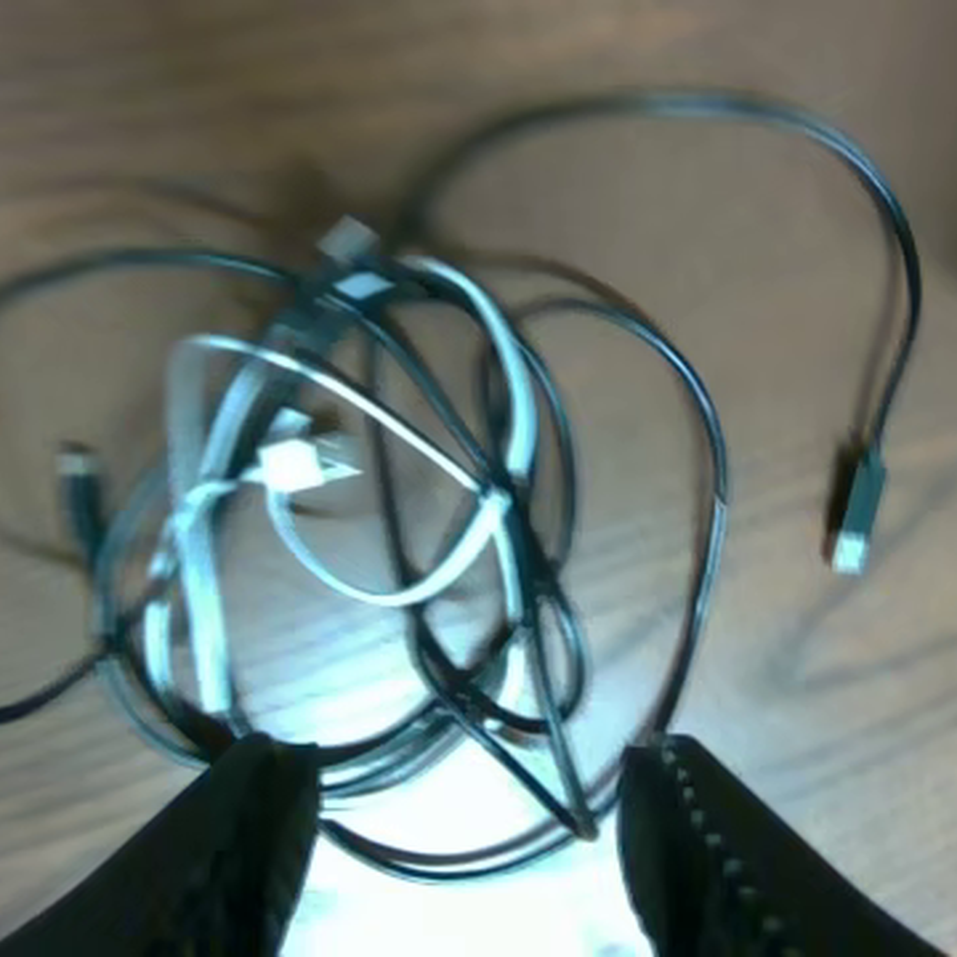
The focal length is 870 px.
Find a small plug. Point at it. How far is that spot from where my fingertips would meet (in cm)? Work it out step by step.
Where the fingertips would meet: pixel (463, 785), depth ≈ 9.5 cm
Small plug: pixel (857, 487), depth ≈ 30.5 cm
Forward = object depth - fingertip depth = 30.5 - 9.5 = 21.0 cm
Right of the fingertips ≈ 13.7 cm
Down from the fingertips ≈ -3.1 cm
Total distance = √(forward² + right² + down²) = √(21.0² + 13.7² + (-3.1)²) = 25.3 cm
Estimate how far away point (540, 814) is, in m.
0.304
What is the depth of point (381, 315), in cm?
28.4
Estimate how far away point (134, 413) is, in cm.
27.5
